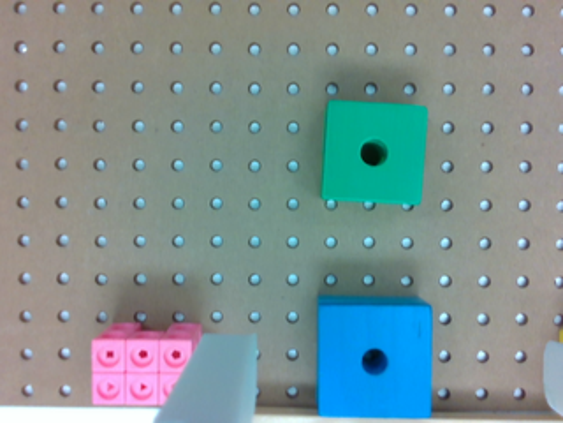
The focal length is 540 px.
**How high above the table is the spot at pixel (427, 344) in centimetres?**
3.1cm

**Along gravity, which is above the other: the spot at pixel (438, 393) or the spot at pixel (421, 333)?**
the spot at pixel (421, 333)

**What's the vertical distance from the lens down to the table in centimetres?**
35.7cm

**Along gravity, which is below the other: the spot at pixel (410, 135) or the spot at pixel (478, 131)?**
the spot at pixel (478, 131)

